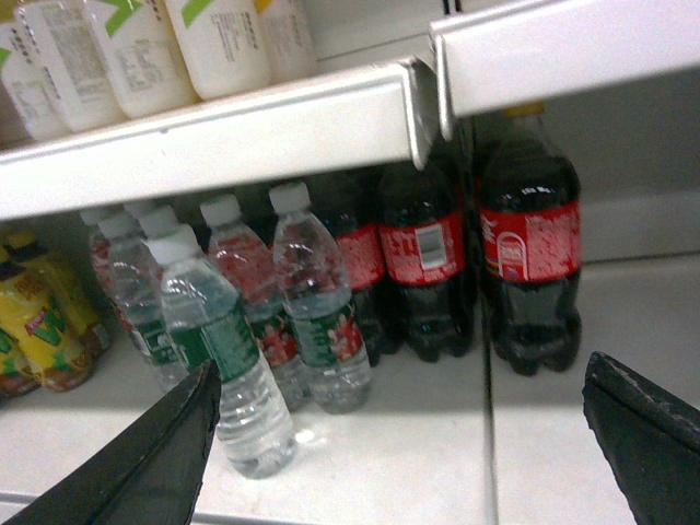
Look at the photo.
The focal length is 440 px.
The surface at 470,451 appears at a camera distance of 36 cm.
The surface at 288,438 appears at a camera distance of 38 cm.
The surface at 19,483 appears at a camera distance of 44 cm.
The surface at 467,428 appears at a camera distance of 38 cm.
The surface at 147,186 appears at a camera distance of 21 cm.
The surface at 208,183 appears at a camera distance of 20 cm.
